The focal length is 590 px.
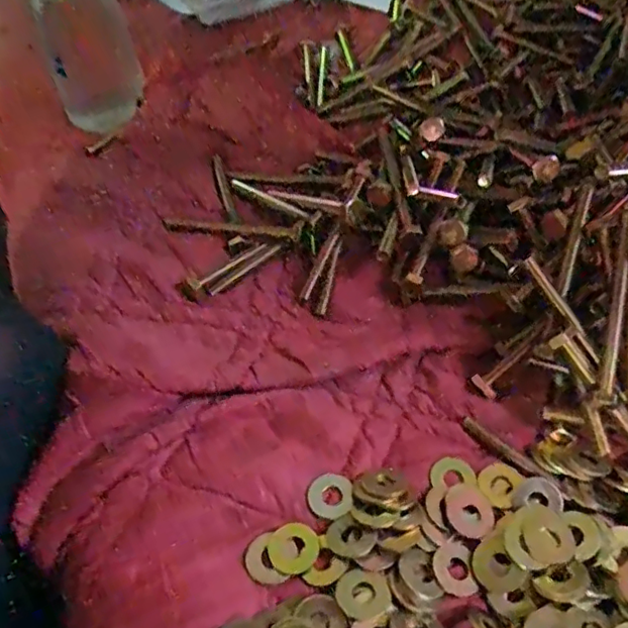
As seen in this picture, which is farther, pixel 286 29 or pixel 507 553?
pixel 286 29

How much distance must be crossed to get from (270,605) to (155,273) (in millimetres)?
229

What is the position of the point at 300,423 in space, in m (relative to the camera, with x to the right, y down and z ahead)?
(-0.007, 0.060, 0.322)

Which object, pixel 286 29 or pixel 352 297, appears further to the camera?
pixel 286 29

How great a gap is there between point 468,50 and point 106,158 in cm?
35.6

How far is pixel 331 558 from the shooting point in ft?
0.90

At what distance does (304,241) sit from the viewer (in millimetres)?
407

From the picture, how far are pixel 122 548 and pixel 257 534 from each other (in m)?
0.07

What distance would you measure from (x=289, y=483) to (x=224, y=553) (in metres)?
0.05

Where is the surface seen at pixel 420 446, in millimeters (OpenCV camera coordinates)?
(58, 72, 315)

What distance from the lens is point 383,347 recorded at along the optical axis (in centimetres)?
36.0

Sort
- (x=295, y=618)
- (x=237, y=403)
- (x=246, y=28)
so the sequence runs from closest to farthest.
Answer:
(x=295, y=618) < (x=237, y=403) < (x=246, y=28)

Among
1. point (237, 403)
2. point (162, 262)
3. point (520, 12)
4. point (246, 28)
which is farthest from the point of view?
point (246, 28)

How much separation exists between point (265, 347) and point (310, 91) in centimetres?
30.2

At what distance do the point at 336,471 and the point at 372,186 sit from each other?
0.662 feet

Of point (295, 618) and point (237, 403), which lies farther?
point (237, 403)

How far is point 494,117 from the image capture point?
0.51 m

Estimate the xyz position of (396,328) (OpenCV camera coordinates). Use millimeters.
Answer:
(52, 10, 371)

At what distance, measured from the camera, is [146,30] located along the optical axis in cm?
63.4

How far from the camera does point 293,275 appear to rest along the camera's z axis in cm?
39.6

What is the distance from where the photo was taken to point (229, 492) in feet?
0.98

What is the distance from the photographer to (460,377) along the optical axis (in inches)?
13.68

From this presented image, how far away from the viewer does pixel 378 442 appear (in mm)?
318
